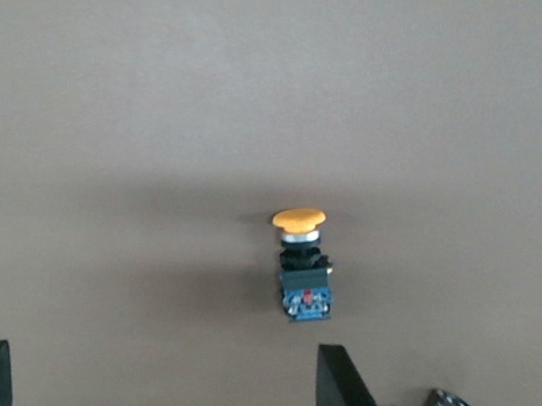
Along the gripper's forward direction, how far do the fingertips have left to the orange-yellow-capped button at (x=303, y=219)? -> ~22.9 cm
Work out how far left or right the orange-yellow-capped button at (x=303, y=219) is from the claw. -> right: 8.8 cm
